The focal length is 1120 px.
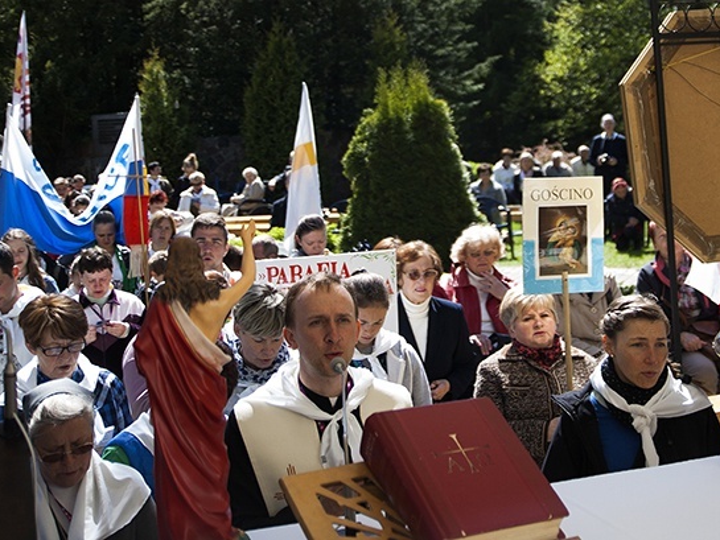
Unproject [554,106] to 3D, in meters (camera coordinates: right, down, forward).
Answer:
(5.81, -4.90, 33.76)

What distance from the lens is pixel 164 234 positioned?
26.3 feet

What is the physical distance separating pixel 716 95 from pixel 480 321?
2717 millimetres

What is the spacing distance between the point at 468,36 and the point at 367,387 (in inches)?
1457

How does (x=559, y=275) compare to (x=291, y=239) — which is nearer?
(x=559, y=275)

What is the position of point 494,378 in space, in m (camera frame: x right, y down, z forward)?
(0.56, 0.45, 4.70)

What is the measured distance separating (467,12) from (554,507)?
3359cm

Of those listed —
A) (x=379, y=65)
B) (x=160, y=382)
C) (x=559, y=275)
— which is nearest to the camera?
(x=160, y=382)

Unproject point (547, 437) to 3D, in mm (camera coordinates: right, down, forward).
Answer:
(755, 676, 4545)

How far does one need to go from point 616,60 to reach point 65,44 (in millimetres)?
15428

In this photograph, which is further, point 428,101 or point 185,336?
point 428,101

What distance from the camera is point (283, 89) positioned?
2667 centimetres

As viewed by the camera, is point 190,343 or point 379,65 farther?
point 379,65

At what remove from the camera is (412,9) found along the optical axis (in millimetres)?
31915

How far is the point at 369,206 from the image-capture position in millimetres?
13060

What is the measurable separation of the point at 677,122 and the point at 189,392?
258 cm

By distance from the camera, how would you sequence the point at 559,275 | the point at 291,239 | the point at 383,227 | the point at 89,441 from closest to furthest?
the point at 89,441 < the point at 559,275 < the point at 291,239 < the point at 383,227

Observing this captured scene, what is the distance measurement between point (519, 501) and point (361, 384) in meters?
1.14

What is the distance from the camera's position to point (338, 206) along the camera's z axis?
22.7 metres

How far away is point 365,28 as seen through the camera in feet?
99.9

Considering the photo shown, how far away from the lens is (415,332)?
560 centimetres

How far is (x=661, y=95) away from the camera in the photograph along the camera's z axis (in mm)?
3926

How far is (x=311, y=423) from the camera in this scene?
3.05 meters
